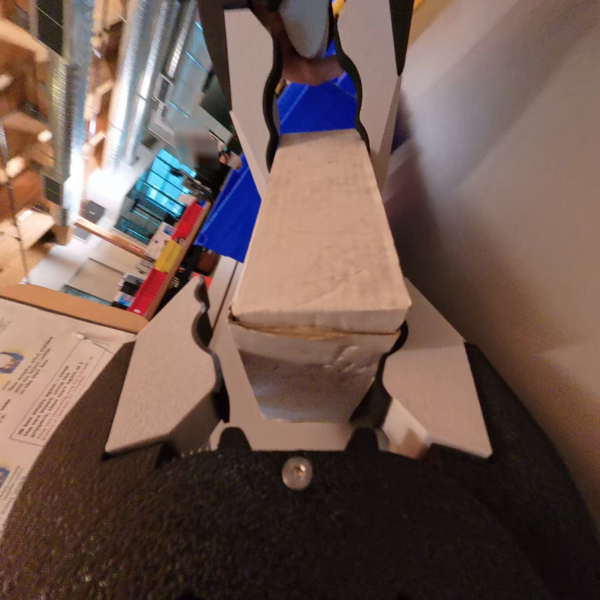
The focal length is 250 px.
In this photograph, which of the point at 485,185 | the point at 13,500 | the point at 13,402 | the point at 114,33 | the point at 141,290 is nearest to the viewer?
the point at 485,185

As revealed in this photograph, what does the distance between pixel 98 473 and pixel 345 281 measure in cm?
7.4

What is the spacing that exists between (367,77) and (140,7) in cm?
645.7

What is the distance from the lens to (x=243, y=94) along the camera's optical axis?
0.140m

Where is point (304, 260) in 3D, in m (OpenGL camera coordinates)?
(0.002, 0.013, -0.083)

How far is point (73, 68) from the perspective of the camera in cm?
290.4

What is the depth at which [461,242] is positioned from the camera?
150 mm

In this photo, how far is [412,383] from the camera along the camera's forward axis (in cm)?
7.2

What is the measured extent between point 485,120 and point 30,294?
0.567 meters

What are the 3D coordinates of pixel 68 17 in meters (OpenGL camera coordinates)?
(-2.264, 2.772, -2.466)

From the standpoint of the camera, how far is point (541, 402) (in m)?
0.093

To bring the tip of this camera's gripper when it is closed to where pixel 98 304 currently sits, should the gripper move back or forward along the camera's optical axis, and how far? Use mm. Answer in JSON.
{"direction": "forward", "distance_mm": 224}

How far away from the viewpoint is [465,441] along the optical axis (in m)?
0.059

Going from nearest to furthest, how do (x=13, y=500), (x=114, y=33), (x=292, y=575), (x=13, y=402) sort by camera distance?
(x=292, y=575)
(x=13, y=500)
(x=13, y=402)
(x=114, y=33)

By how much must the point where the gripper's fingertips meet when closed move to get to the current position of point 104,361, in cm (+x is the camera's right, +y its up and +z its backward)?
(-26.2, -9.7, -18.5)

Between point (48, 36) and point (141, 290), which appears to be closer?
point (141, 290)

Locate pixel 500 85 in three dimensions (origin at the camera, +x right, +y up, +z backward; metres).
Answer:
(0.147, 0.157, -0.185)

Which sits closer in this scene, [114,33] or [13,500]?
[13,500]

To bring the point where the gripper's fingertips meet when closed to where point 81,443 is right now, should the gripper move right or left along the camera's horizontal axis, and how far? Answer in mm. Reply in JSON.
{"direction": "left", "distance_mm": 50}

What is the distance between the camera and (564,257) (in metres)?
0.108

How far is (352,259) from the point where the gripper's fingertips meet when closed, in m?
0.073

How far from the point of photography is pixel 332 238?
9.0cm

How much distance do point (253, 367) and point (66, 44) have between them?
4.433 meters

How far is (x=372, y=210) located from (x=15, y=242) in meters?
7.497

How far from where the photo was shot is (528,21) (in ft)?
0.628

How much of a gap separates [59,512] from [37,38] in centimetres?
462.6

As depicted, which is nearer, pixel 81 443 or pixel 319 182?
pixel 81 443
